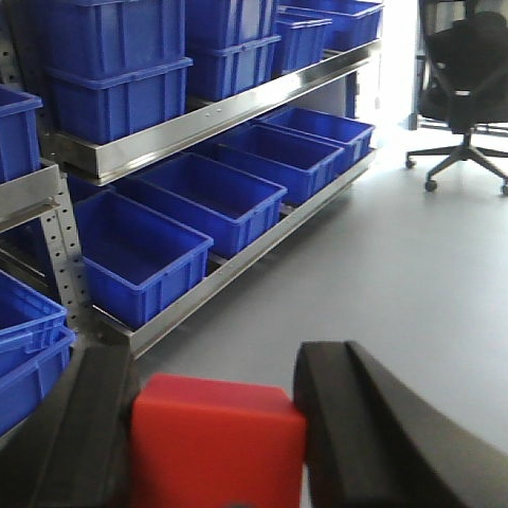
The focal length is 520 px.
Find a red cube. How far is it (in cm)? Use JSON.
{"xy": [217, 443], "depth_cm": 9.5}
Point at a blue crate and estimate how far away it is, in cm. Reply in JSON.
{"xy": [144, 258], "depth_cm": 178.2}
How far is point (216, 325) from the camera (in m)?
1.851
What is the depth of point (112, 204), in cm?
184.1
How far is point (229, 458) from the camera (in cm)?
9.5
